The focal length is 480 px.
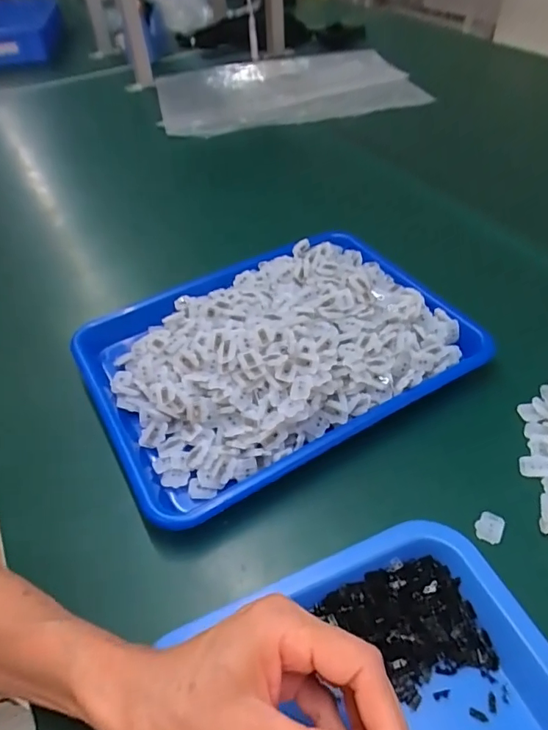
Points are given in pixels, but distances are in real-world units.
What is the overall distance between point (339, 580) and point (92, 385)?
0.259m

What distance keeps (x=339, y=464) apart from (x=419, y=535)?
93 millimetres

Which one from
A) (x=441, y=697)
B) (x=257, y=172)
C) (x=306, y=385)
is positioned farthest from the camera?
(x=257, y=172)

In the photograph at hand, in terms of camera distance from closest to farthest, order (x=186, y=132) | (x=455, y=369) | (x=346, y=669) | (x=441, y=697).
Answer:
(x=346, y=669) < (x=441, y=697) < (x=455, y=369) < (x=186, y=132)

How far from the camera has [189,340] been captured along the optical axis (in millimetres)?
435

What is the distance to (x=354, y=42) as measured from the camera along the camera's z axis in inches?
43.13

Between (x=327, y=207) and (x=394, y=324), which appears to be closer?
(x=394, y=324)

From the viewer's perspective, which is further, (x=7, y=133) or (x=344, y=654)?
(x=7, y=133)

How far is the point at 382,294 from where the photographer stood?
46.5 cm

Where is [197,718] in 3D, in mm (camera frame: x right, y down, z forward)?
(-30, 140, 191)

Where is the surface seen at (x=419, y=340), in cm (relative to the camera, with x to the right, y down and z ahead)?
(13.2, -2.2, 43.9)

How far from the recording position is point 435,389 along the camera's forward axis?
399 millimetres

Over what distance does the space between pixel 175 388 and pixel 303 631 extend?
238 millimetres

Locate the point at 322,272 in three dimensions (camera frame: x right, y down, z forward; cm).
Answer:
(4.8, -9.2, 48.1)

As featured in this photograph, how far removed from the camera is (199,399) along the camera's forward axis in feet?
1.268

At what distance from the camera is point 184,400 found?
15.61 inches

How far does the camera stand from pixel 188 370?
40.8 centimetres

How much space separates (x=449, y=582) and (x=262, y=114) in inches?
30.93

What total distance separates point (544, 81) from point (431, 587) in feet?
4.214

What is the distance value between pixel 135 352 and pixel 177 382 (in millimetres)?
71

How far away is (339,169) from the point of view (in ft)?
3.326

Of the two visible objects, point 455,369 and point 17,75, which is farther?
point 17,75

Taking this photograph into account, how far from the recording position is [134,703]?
0.665ft
